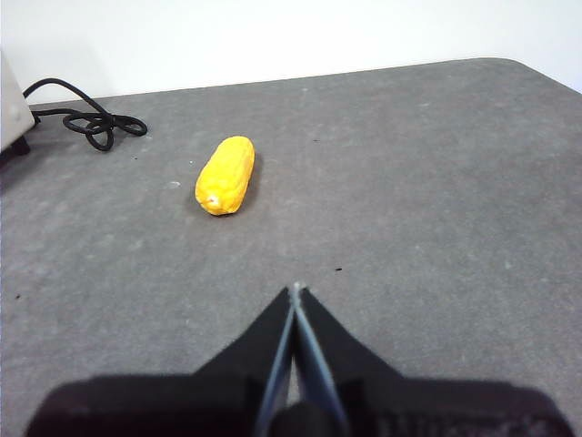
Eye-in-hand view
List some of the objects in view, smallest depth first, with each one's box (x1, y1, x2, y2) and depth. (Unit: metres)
1. yellow squash: [195, 137, 255, 215]; 0.366 m
2. black cable: [24, 78, 147, 152]; 0.542 m

